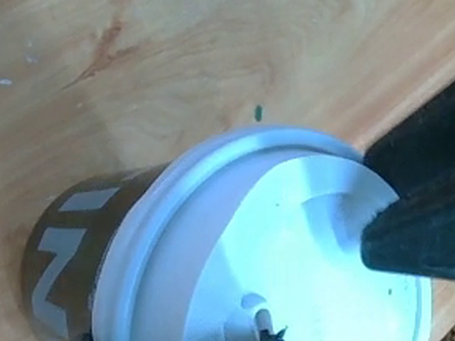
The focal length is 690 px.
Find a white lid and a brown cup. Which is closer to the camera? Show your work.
White lid: at (233, 260), depth ~ 13.2 cm
Brown cup: at (80, 221), depth ~ 19.7 cm
Compare the depths: 13.2 < 19.7
Answer: white lid
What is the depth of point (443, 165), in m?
0.15
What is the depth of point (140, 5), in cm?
22.7
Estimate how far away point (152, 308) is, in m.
0.13
